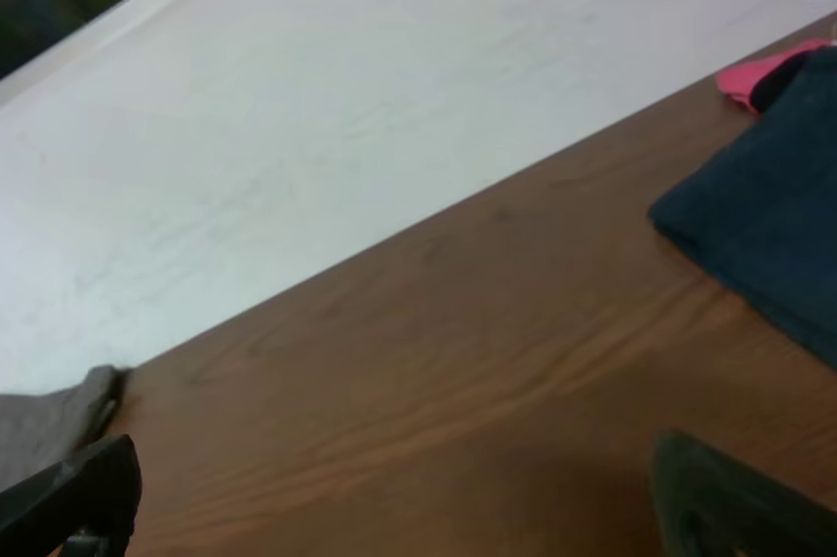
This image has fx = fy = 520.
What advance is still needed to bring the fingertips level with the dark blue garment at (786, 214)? Roughly 27.4 centimeters.
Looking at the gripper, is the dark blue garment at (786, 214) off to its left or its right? The dark blue garment at (786, 214)? right.
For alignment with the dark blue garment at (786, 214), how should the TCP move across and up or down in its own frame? It's 27.3 centimeters right and 3.2 centimeters down in the gripper's frame.
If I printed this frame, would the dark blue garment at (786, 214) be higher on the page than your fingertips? Yes.
